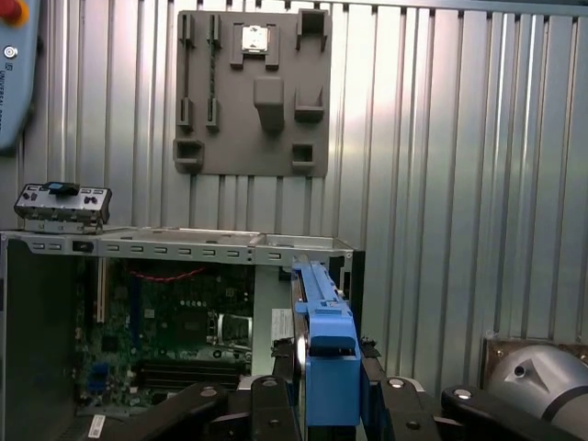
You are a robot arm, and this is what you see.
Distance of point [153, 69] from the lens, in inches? I'd estimate 19.3 in.
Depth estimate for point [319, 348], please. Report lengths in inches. Its depth is about 5.4 in.
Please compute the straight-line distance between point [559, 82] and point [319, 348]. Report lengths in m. I get 0.569 m.
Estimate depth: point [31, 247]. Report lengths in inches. Depth: 12.9 in.
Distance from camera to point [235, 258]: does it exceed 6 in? yes
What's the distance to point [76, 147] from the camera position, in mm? About 494 mm from the camera.
